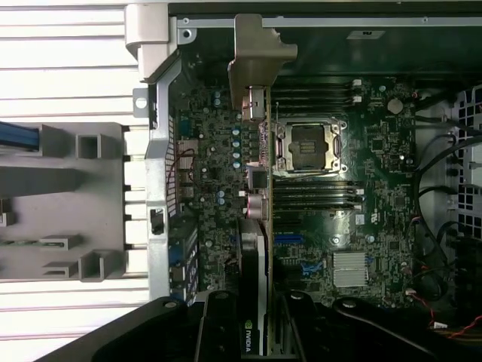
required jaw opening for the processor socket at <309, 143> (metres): 0.083
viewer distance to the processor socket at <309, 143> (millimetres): 378
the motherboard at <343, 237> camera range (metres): 0.386
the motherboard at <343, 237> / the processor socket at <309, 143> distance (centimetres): 13.1
